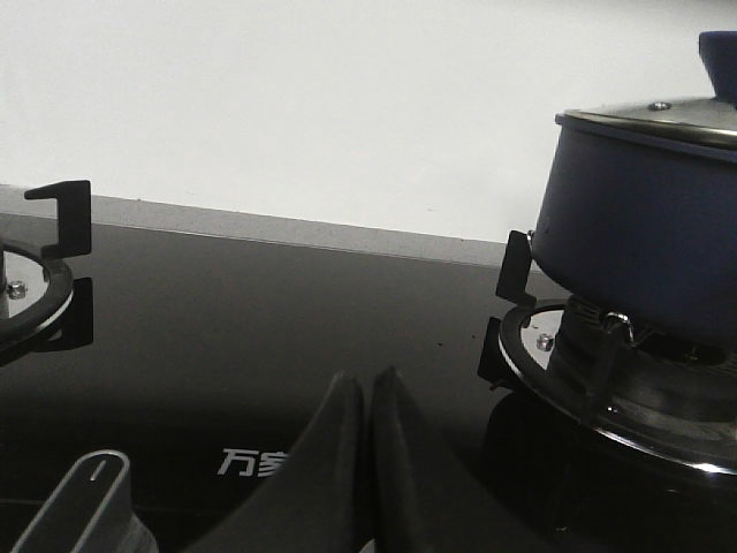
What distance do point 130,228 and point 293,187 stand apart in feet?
0.508

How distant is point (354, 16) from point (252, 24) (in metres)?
0.090

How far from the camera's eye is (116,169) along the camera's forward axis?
0.540m

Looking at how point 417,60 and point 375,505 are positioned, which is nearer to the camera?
point 375,505

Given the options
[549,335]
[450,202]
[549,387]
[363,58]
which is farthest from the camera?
[450,202]

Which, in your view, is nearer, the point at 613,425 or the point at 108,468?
the point at 108,468

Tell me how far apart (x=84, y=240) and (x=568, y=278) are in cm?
29.9

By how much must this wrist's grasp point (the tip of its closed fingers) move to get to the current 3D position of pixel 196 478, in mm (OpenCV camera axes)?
(-68, 56, 111)

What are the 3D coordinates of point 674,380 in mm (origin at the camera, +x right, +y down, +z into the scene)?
(156, 65, 293)

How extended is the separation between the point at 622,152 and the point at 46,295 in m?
0.315

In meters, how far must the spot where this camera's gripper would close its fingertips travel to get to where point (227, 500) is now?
0.131

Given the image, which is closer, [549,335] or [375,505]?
[375,505]

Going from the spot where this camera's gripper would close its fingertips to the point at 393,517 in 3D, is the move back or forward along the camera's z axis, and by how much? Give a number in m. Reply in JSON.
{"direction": "back", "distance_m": 0.042}

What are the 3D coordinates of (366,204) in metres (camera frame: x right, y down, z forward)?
(-0.002, -0.050, 0.572)

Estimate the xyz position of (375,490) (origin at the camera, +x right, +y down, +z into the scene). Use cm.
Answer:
(0.1, 4.0, 9.7)

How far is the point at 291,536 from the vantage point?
6.2 cm

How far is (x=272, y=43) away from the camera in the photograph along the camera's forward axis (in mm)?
511

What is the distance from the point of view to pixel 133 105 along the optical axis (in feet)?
1.706

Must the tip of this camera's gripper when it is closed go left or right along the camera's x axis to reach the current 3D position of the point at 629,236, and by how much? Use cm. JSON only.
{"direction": "right", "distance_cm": 11.8}

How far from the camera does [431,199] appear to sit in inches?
22.62

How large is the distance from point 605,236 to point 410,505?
22.6 centimetres

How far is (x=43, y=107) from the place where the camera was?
0.515 metres

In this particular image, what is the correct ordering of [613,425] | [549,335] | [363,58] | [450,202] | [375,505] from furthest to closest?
[450,202] > [363,58] > [549,335] > [613,425] > [375,505]

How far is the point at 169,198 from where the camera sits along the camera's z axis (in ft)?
1.820

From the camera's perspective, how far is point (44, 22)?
1.610 feet

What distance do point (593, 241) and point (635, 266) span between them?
2.3 cm

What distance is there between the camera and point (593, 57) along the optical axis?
0.543 meters
